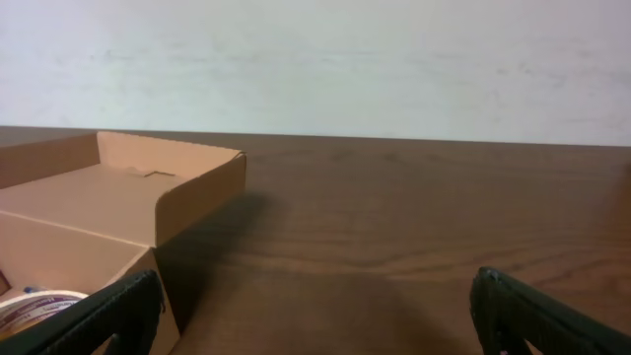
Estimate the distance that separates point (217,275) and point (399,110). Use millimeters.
429 millimeters
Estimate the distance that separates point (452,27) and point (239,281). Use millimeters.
494 millimeters
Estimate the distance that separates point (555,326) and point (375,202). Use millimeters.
366 millimeters
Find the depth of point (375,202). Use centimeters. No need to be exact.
43 centimeters
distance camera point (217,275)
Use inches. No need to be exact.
13 inches
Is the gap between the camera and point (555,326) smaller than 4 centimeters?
no
